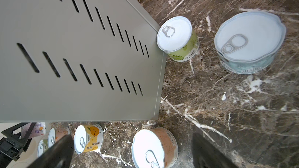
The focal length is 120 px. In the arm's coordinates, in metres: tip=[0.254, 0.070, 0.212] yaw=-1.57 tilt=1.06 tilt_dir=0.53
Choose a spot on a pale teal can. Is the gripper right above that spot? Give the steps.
Pale teal can: pixel (248, 45)
Going straight down, the gripper lands at: (200, 129)
Error right in the image ≈ 0.098 m
Error up in the image ≈ 0.105 m
Image right, in the arm's axes = (cos(yaw), sin(yaw)) = (cos(-1.57), sin(-1.57)) = (0.001, -1.000)
Image up, in the arm's axes = (-sin(yaw), cos(yaw)) = (1.000, 0.001)
Move = error right · image right + error up · image up = 0.098 · (0.001, -1.000) + 0.105 · (1.000, 0.001) = (0.105, -0.098) m
Goal = tip + move = (0.254, 0.070) + (0.105, -0.098) = (0.359, -0.028) m
Distance to move = √(0.105² + (-0.098)²) = 0.144 m
Lined up (within 0.02 m)? 0.144 ≥ 0.02, so no
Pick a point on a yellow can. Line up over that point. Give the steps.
Yellow can: pixel (89, 138)
Going straight down, the gripper lands at: (200, 129)
Error right in the image ≈ -0.299 m
Error up in the image ≈ -0.028 m
Image right, in the arm's axes = (cos(yaw), sin(yaw)) = (cos(-1.57), sin(-1.57)) = (0.001, -1.000)
Image up, in the arm's axes = (-sin(yaw), cos(yaw)) = (1.000, 0.001)
Move = error right · image right + error up · image up = -0.299 · (0.001, -1.000) + (-0.028) · (1.000, 0.001) = (-0.028, 0.299) m
Goal = tip + move = (0.254, 0.070) + (-0.028, 0.299) = (0.226, 0.369) m
Distance to move = √((-0.028)² + 0.299²) = 0.300 m
Lined up already (within 0.02 m)? 0.300 ≥ 0.02, so no
